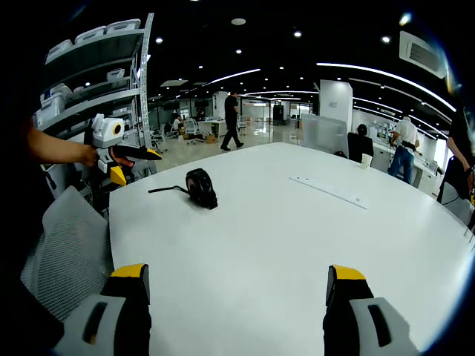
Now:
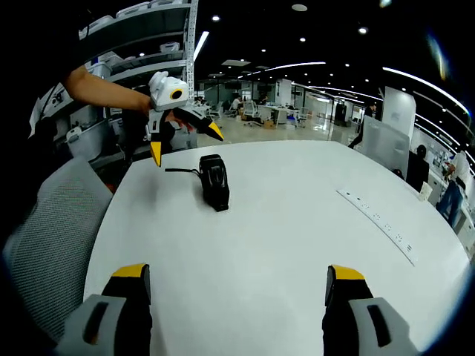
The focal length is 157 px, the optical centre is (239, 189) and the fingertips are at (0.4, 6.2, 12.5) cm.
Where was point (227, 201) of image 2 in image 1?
[216, 200]
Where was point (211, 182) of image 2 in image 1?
[202, 189]
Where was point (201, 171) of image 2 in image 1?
[191, 183]
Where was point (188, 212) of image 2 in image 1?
[188, 216]
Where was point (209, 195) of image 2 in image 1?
[202, 198]
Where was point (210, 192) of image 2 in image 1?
[202, 196]
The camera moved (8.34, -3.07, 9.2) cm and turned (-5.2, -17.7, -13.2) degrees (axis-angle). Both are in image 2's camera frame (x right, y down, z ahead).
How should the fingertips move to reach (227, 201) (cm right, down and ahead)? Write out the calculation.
In image 1: (216, 200)
Lens distortion: small
With the camera's turn undone = (216, 200) rotated by (5.2, 17.7, 13.2) degrees = (264, 186)
Parallax in x = 264 - 227 = 37 px
Pixels from centre = 264 - 239 = 25 px
Depth = (focal length * move right - pixels from centre * move ahead) / parallax = (157 * 8.34 - 25 * 9.2) / 37 = (1309.38 - 230) / 37 = 1079.38 / 37 = 29.2 cm
Right of the camera: about -2.1 cm
Down from the camera: about 2.1 cm
From the fingertips = (right, down, depth) - fingertips = (-2.1, 2.1, 29.2) - (0.4, 6.2, 12.5) = (-2.5, -4.1, 16.7) cm
If I closed now, would that point be between the fingertips? no
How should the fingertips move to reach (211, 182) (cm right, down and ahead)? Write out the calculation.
In image 1: (202, 189)
Lens distortion: small
With the camera's turn undone = (202, 189) rotated by (5.2, 17.7, 13.2) degrees = (253, 172)
Parallax in x = 253 - 211 = 42 px
Pixels from centre = 253 - 239 = 14 px
Depth = (focal length * move right - pixels from centre * move ahead) / parallax = (157 * 8.34 - 14 * 9.2) / 42 = (1309.38 - 128.8) / 42 = 1180.58 / 42 = 28.1 cm
Right of the camera = (x - centre x) * depth / focal length = (211 - 239) * 28.1 / 157 = -5.0 cm
Down from the camera = (y - centre y) * depth / focal length = (182 - 189) * 28.1 / 157 = -1.3 cm
From the fingertips = (right, down, depth) - fingertips = (-5.0, -1.3, 28.1) - (0.4, 6.2, 12.5) = (-5.4, -7.5, 15.6) cm
If I closed now, would that point be between the fingertips? no
